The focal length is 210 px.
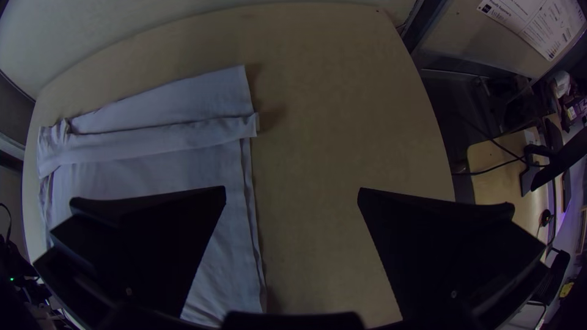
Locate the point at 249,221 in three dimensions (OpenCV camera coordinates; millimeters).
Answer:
(-55, 104, 248)

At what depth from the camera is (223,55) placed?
32.8 cm

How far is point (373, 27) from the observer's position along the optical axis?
367 millimetres

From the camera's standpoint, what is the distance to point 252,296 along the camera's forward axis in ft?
0.699

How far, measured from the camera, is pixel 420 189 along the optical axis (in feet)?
0.878

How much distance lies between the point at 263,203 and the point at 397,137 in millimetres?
216

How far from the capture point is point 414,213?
6.0 cm

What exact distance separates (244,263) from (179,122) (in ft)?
0.723

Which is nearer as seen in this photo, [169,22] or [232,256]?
[232,256]

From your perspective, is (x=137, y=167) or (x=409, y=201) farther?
(x=137, y=167)

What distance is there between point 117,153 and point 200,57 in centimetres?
22.4

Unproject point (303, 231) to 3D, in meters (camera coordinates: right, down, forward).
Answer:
(0.014, 0.116, 0.247)

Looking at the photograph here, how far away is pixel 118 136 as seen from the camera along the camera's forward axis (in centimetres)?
26.8

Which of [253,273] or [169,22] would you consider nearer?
[253,273]

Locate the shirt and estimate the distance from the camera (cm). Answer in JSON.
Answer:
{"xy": [152, 146], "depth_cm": 26.8}

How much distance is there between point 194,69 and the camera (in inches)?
12.53

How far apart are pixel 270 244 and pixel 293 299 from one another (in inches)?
3.34

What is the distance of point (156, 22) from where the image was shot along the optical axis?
0.364 metres
